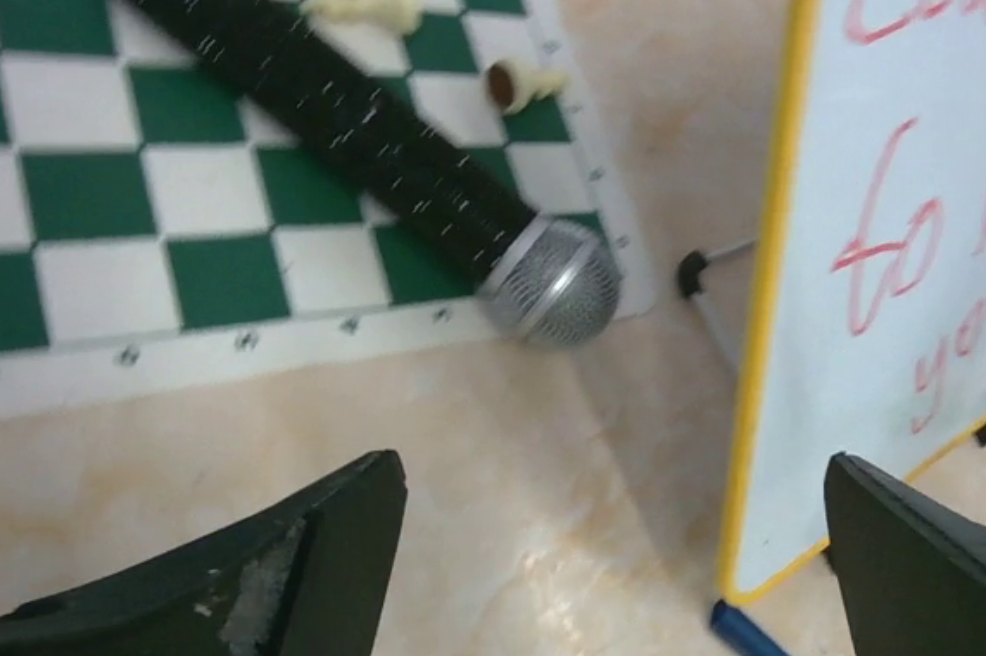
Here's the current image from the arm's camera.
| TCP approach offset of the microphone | 5.3 inches |
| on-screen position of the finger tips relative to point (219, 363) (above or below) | Below |
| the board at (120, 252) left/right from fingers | Left by 6.6 inches |
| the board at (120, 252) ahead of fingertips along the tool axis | 4.6 inches |
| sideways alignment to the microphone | Left by 1.1 inches |
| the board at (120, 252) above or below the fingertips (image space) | Above |
